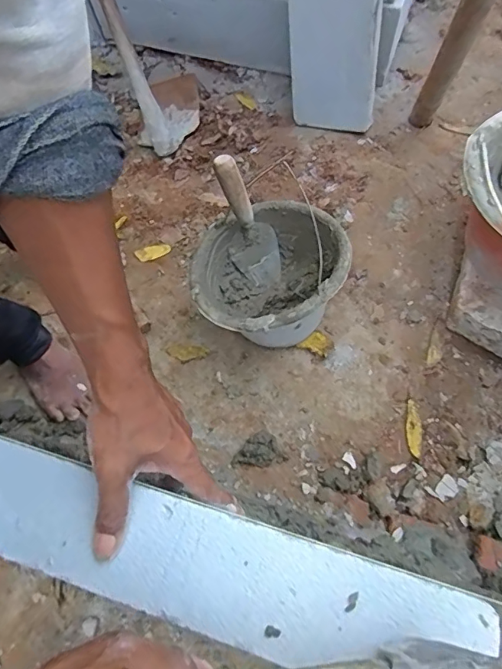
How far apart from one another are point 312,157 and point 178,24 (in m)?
0.566

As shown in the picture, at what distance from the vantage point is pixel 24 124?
23.3 centimetres

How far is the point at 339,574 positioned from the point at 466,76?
1197mm

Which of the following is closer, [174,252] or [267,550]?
[267,550]

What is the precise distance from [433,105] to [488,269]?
356mm

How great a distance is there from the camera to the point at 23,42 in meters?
0.223

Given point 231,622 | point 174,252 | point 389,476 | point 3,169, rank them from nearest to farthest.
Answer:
point 3,169
point 231,622
point 389,476
point 174,252

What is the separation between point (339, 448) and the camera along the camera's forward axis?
76.9cm

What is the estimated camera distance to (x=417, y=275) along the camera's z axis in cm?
87.0

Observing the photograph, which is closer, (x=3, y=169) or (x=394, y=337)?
(x=3, y=169)

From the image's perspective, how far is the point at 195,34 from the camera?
116.0cm

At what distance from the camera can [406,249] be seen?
2.956 ft

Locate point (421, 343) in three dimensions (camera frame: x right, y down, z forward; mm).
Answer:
(307, 12, 833)

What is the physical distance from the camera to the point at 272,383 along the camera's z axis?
0.819 m

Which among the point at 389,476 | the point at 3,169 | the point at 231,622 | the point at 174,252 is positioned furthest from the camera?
the point at 174,252

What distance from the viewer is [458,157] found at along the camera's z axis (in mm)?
939

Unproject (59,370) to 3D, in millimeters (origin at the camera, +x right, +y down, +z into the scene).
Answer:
(-316, 55, 806)

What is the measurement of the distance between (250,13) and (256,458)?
3.338ft

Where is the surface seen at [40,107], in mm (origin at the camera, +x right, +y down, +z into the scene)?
(-110, -119, 234)

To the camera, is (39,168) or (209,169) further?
(209,169)

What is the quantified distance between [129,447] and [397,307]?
631 mm

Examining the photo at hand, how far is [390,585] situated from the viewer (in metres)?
0.352

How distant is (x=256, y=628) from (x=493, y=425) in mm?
609
